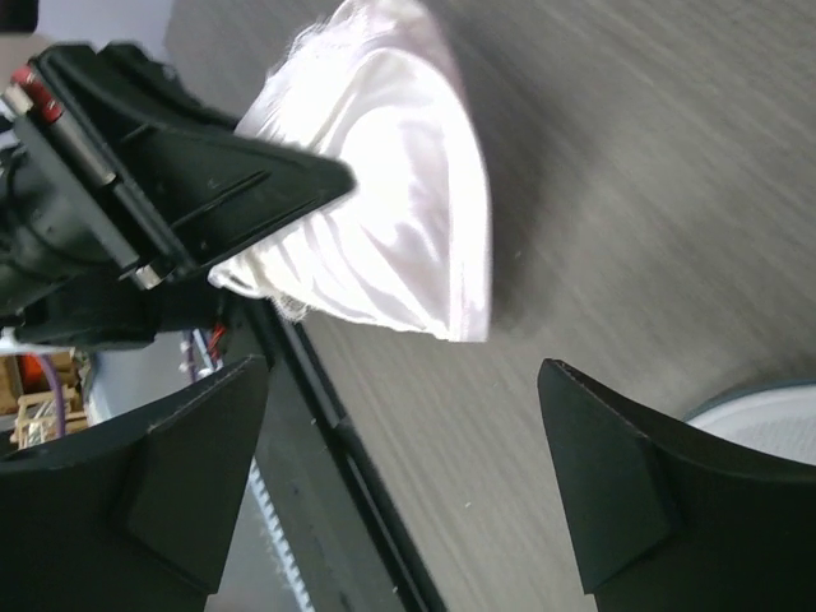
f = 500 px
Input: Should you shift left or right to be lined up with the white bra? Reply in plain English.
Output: It's left for the white bra.
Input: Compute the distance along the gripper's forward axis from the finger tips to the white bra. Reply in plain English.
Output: 4.0 in along the approach axis.
